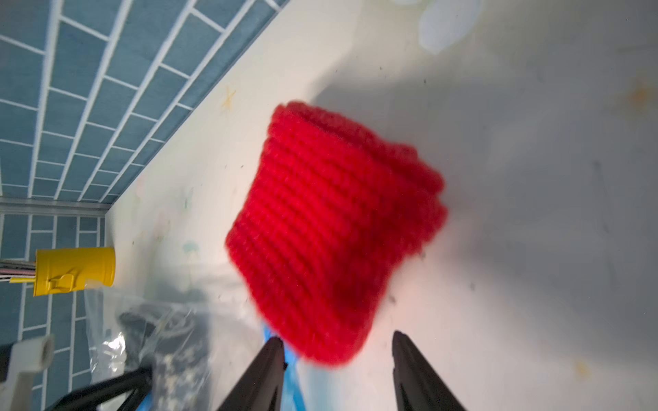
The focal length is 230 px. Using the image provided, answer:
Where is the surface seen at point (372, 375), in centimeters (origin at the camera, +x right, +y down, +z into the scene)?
(2.7, 9.5, 14.4)

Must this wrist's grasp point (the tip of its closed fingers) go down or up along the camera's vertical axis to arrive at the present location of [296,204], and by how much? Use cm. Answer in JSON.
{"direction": "up", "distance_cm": 5.4}

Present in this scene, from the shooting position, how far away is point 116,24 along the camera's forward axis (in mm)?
238

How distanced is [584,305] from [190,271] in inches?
14.09

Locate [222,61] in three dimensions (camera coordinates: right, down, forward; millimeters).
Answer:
(-136, -178, 294)

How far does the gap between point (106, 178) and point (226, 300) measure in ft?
1.728

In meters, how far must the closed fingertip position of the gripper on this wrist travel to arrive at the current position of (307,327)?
0.020

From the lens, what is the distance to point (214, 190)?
27.8 cm

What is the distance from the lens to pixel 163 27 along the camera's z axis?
24.7 cm

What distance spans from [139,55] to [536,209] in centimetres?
39.8

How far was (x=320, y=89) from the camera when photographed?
186 millimetres

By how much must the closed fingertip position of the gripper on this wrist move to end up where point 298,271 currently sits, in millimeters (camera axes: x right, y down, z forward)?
(-17, -21, 25)

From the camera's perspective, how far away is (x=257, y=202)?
145mm

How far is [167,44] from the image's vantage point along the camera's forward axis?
26.5 centimetres

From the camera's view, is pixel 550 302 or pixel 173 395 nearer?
pixel 550 302

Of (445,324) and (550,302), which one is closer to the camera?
(550,302)

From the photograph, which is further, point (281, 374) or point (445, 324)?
point (445, 324)

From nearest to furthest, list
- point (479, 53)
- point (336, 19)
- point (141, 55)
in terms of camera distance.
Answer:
point (479, 53) < point (336, 19) < point (141, 55)

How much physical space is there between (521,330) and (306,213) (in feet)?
0.364

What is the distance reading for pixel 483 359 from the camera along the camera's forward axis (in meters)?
0.111

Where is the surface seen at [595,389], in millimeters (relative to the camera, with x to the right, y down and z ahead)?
(104, 65, 90)

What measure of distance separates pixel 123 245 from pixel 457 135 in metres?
0.656

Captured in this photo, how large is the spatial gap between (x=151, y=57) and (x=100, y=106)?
141 millimetres

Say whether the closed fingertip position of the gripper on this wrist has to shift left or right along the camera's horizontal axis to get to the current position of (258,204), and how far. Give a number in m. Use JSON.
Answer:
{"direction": "left", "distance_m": 0.045}

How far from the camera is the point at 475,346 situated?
0.113 m

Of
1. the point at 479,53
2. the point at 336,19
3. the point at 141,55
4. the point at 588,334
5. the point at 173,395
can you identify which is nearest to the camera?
the point at 588,334

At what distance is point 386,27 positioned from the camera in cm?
15.4
